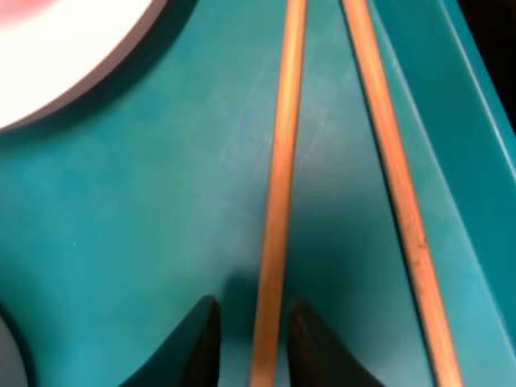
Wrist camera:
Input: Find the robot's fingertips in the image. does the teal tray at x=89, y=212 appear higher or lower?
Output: The teal tray at x=89, y=212 is higher in the image.
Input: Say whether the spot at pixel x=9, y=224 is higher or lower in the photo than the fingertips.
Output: The spot at pixel x=9, y=224 is higher in the photo.
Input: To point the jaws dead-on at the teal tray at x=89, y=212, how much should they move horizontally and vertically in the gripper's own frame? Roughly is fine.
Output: Approximately 6 cm to the left and 1 cm up.
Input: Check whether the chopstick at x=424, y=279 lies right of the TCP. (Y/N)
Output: Y
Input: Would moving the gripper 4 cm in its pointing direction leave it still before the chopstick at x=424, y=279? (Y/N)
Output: N
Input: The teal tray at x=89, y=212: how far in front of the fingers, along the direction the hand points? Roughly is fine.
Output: 4 cm along the approach axis.
